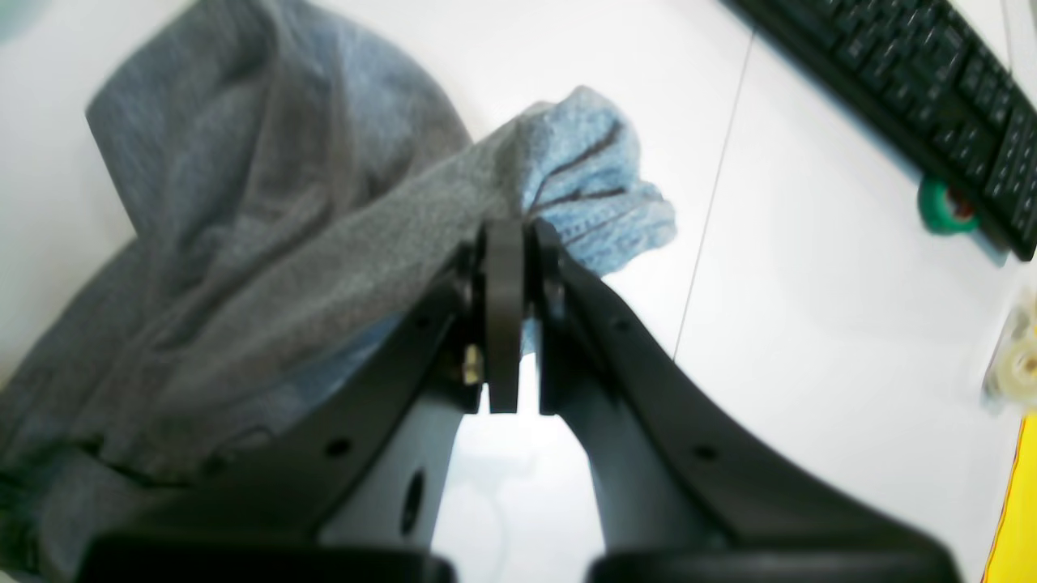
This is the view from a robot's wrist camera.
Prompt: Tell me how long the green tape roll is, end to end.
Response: 5.0 cm

